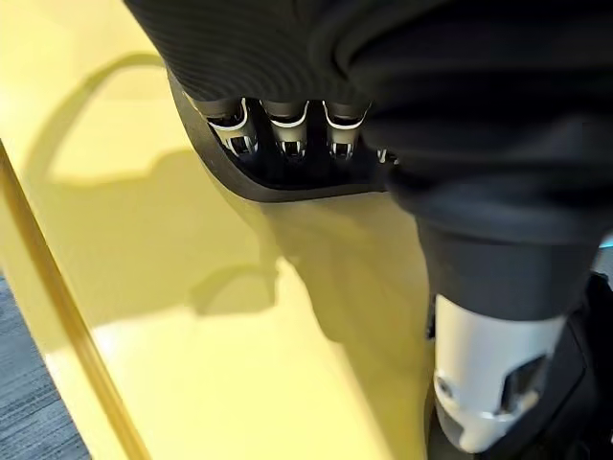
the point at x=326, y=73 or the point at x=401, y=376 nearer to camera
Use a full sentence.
The nearer to the camera, of the point at x=326, y=73 and the point at x=401, y=376, is the point at x=326, y=73.
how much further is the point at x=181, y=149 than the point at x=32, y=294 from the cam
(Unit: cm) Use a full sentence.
With the point at x=32, y=294 set to zero depth, the point at x=181, y=149 sits at 2.5 cm.
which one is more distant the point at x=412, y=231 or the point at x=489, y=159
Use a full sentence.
In terms of distance to the camera, between the point at x=412, y=231 and the point at x=489, y=159 the larger belongs to the point at x=412, y=231.
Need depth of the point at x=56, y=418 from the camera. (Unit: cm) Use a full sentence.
From where the picture was taken, the point at x=56, y=418 is about 50.9 cm away.
